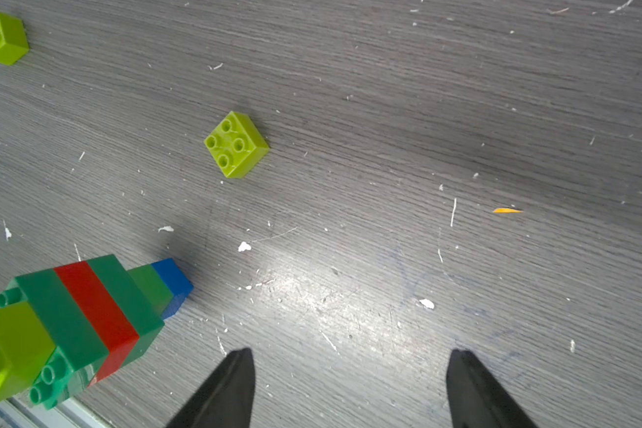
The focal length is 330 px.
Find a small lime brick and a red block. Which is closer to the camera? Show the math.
Small lime brick: at (237, 146), depth ≈ 23.3 cm
Red block: at (95, 302), depth ≈ 20.2 cm
Compare the depths: 20.2 < 23.3
Closer to the camera: red block
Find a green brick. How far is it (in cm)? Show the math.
Pixel: (122, 288)
Edges: (112, 254), (145, 351)
Apparent size = √((145 − 112)² + (351 − 254)²) = 102 px
True size ≈ 6.5 cm
Depth = focal length × true size ÷ apparent size = 330 × 6.5 ÷ 102 = 21.0 cm
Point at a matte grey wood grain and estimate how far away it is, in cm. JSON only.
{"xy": [346, 10], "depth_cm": 22.9}
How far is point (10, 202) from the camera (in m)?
0.35
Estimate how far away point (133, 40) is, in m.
0.29
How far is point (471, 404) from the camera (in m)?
0.07
